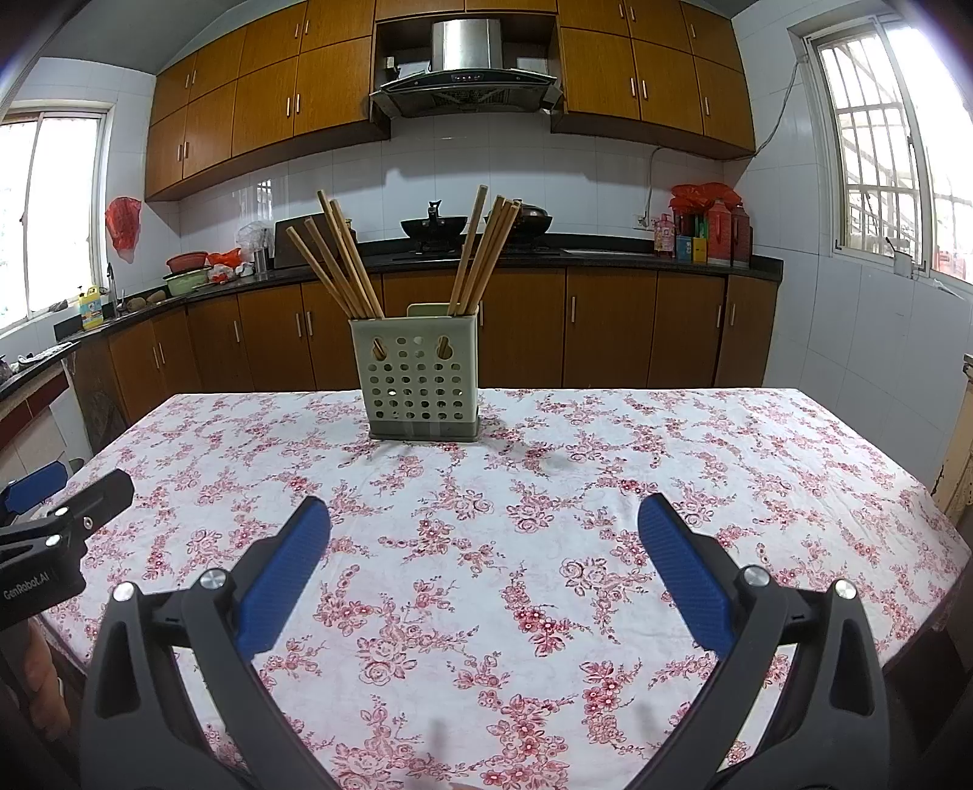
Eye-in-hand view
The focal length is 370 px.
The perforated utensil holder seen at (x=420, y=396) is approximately 13.0 cm in width.
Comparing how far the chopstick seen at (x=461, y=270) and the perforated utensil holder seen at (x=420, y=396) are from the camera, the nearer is the chopstick.
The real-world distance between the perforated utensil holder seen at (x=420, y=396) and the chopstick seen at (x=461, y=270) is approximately 14.7 cm.
